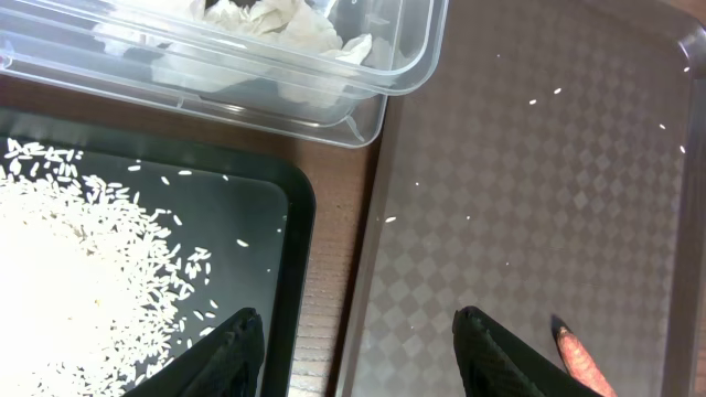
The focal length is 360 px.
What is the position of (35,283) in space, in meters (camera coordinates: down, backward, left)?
(0.044, -0.184, 0.166)

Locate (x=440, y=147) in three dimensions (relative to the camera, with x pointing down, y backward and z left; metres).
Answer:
(-0.036, -0.252, -0.059)

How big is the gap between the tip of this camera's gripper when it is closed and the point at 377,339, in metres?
0.152

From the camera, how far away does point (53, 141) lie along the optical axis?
0.188 m

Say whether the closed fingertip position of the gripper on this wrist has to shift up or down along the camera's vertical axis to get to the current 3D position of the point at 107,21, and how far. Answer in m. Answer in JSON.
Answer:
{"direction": "up", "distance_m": 0.095}

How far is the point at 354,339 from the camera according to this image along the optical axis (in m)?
0.230

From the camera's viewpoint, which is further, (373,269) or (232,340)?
(373,269)

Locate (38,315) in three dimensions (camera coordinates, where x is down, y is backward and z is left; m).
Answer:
(0.061, -0.184, 0.165)

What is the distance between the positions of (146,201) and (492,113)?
0.779 feet

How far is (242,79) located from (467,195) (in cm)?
16.6

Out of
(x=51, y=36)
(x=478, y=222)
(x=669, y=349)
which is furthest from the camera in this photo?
(x=669, y=349)

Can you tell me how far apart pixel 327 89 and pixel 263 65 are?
59 mm

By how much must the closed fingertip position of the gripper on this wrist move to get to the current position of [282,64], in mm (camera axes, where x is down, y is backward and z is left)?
(-83, -36, 26)

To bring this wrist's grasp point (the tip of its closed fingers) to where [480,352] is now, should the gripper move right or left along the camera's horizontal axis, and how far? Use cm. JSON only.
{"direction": "right", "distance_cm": 2.8}

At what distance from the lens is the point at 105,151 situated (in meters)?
0.194

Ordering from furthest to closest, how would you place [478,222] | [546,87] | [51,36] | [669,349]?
[669,349], [546,87], [478,222], [51,36]

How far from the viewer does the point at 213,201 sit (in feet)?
0.689

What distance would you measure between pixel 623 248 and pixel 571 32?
0.183m

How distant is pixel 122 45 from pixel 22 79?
0.054 m

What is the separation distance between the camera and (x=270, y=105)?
0.213 meters

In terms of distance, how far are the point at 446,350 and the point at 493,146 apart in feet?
0.491

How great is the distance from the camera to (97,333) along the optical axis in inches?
7.51

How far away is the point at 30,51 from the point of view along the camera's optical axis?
0.599 ft

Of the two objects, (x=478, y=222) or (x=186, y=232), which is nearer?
(x=186, y=232)

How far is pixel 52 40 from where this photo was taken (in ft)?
0.604

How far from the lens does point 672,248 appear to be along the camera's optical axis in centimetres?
30.8

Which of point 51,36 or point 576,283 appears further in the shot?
point 576,283
